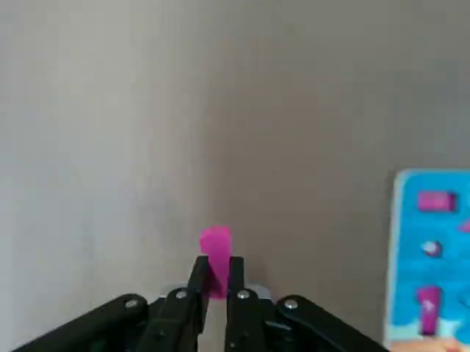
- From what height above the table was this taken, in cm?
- Approx. 20 cm
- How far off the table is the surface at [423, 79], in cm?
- Approx. 0 cm
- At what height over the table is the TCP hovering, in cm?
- Approx. 6 cm
